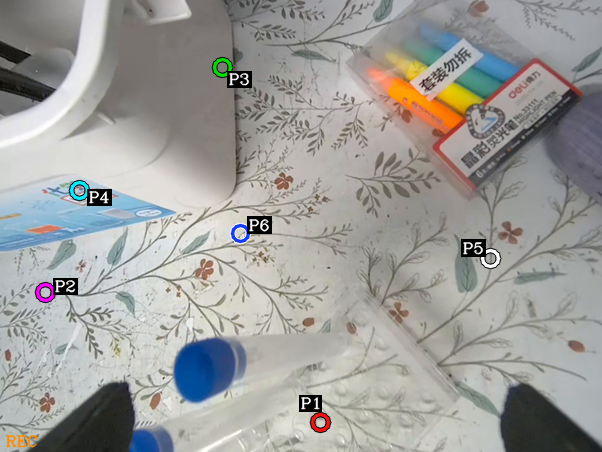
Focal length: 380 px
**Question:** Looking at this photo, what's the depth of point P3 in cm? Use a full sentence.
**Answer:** The distance between the camera and point P3 comes out to 31.1 centimetres.

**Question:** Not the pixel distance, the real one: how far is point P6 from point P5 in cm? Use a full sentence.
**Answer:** Taking depth into account, point P6 and point P5 are 18.4 centimetres apart.

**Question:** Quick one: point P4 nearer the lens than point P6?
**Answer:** Yes

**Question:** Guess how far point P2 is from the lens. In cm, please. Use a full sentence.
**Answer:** In camera coordinates, point P2 has a depth of 35.9 centimetres.

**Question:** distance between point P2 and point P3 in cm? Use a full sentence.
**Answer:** The 3D distance between point P2 and point P3 comes to 24.5 centimetres.

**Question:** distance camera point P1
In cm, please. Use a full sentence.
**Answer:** Point P1 appears at a camera distance of 25.9 centimetres.

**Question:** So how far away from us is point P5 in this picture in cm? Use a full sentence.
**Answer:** From the viewpoint of this photo, point P5 is 24.5 centimetres away.

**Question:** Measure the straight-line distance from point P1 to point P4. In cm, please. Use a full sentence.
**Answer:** The 3D distance between point P1 and point P4 comes to 20.4 centimetres.

